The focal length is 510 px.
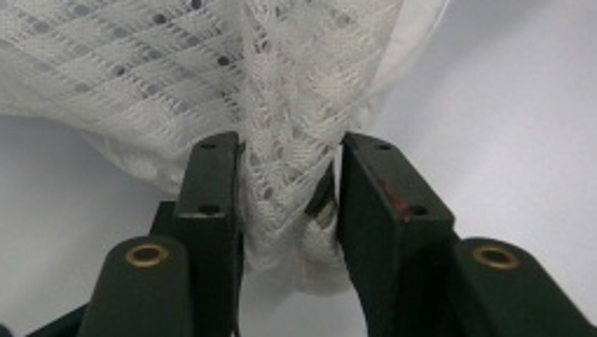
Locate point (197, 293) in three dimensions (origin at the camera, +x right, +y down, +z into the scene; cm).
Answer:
(-1.5, 1.9, 7.5)

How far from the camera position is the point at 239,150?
10.0cm

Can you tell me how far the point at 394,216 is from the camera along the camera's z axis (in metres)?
0.074

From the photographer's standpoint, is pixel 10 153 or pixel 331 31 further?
pixel 10 153

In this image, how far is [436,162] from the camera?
160 millimetres

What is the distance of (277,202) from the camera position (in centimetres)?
9.3

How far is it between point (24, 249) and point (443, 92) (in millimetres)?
135

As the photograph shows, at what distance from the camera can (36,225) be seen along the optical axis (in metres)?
0.134

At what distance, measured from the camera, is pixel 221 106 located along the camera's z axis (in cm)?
11.0

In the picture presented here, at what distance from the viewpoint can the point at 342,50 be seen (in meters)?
0.086

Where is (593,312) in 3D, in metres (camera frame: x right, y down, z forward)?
(0.082, 0.040, 0.154)

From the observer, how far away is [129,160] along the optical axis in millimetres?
122

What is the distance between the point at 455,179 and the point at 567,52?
6.5cm

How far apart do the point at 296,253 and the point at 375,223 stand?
26 mm

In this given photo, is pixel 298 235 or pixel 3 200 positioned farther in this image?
pixel 3 200

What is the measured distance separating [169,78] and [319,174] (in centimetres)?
3.8
